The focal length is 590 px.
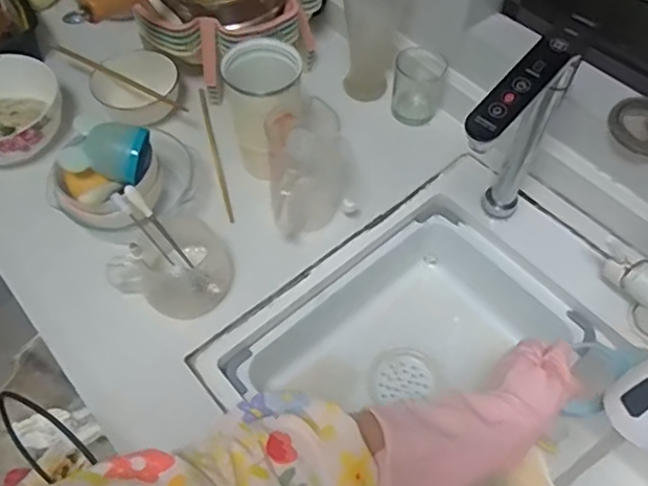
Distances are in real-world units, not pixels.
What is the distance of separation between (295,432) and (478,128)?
0.917 feet

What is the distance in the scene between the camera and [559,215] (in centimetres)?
68.7

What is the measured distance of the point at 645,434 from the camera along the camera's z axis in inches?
15.61

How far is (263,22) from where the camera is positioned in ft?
2.53

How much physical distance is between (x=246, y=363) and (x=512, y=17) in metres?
0.53

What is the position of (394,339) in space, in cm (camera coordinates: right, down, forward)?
(10.1, 13.7, 84.8)

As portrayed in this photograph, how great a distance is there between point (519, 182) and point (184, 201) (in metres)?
0.40

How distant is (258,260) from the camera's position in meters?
0.70

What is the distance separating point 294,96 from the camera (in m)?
0.65

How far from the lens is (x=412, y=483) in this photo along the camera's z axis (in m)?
0.38

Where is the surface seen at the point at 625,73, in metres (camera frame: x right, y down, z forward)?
(0.311, -0.175, 0.614)

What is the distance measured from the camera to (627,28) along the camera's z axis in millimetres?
680

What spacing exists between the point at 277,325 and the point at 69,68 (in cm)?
50.1

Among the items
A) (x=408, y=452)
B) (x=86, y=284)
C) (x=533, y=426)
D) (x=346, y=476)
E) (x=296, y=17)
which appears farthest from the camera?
(x=296, y=17)

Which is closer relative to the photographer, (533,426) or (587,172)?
(533,426)

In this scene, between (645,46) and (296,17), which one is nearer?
(645,46)

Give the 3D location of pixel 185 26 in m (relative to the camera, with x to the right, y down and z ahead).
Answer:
(-0.174, -0.272, 0.739)

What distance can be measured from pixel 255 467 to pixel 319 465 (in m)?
0.04

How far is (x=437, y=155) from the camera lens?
2.739 feet

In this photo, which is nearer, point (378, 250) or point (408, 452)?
point (408, 452)

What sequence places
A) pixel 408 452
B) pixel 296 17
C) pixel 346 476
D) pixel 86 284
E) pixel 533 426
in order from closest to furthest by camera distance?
1. pixel 346 476
2. pixel 408 452
3. pixel 533 426
4. pixel 86 284
5. pixel 296 17

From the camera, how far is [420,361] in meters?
0.75

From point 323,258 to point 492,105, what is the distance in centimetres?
28.7
